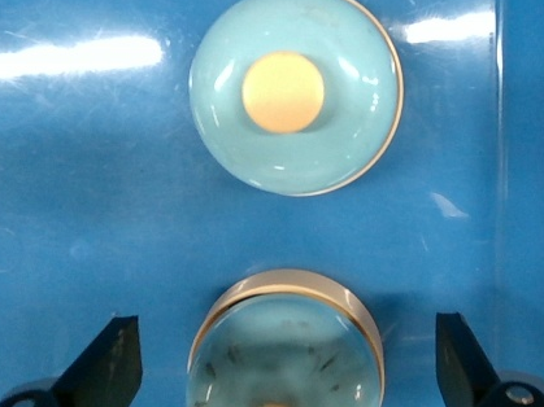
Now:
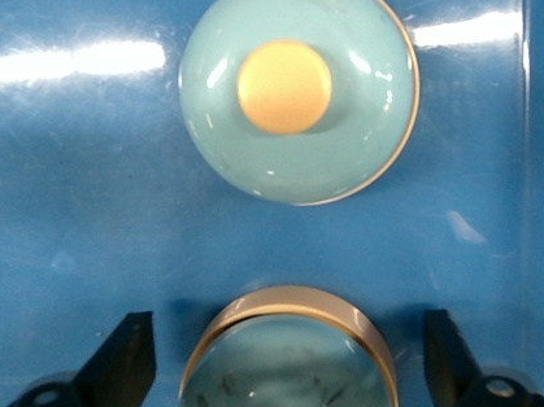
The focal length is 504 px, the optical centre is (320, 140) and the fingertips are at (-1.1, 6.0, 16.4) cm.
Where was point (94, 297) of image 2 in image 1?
[109, 280]
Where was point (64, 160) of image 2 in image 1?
[82, 155]
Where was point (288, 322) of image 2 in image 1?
[286, 301]
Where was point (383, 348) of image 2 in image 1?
[372, 323]
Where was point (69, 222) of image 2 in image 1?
[87, 212]
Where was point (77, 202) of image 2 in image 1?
[94, 194]
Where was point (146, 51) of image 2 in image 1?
[156, 56]
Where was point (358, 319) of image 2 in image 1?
[349, 298]
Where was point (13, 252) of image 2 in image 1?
[35, 239]
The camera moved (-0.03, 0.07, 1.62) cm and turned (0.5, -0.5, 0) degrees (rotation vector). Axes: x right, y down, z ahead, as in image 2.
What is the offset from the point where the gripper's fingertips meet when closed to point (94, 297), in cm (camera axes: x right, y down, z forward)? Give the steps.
Match in image 1: (109, 280)
Lens distortion: small
With the camera's turn undone = (109, 280) rotated by (-0.5, 0.5, 0) degrees = (114, 284)
Disparity in x = 114 − 94 = 20 px
Pixels from centre = 114 − 320 = -206 px
Depth = (focal length × move right − pixels from centre × move ahead) / disparity = (504 × (-0.03) − (-206) × 1.62) / 20 = (-15.12 − (-333.72)) / 20 = 318.6 / 20 = 15.9 cm
Right of the camera = (x − centre x) × depth / focal length = (94 − 320) × 15.9 / 504 = -7.1 cm
Down from the camera = (y − centre y) × depth / focal length = (297 − 140) × 15.9 / 504 = 5.0 cm
From the fingertips = (right, down, depth) − fingertips = (-7.1, 5.0, 15.9) − (-1.1, 6.0, 16.4) = (-6.0, -1.0, -0.5) cm
If I closed now, would that point be between the fingertips? no
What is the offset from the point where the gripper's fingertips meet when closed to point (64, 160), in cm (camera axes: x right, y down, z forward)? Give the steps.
Match in image 1: (82, 155)
Lens distortion: small
With the camera's turn undone = (82, 155) rotated by (-0.5, 0.5, 0) degrees = (87, 159)
Disparity in x = 87 − 64 = 23 px
Pixels from centre = 87 − 320 = -233 px
Depth = (focal length × move right − pixels from centre × move ahead) / disparity = (504 × (-0.03) − (-233) × 1.62) / 23 = (-15.12 − (-377.46)) / 23 = 362.34 / 23 = 15.8 cm
Right of the camera = (x − centre x) × depth / focal length = (64 − 320) × 15.8 / 504 = -8.0 cm
Down from the camera = (y − centre y) × depth / focal length = (160 − 140) × 15.8 / 504 = 0.6 cm
From the fingertips = (right, down, depth) − fingertips = (-8.0, 0.6, 15.8) − (-1.1, 6.0, 16.4) = (-6.9, -5.4, -0.6) cm
If I closed now, would that point be between the fingertips? no
